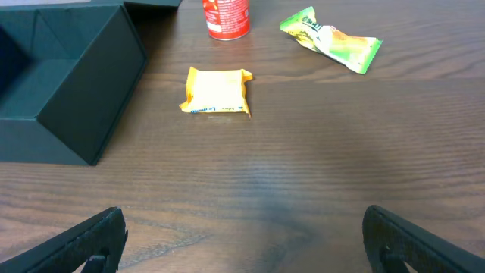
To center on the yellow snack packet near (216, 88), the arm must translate left.
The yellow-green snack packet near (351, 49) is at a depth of 12 in.
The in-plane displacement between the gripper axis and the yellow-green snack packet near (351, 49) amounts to 5 in to the right and 2 in up.
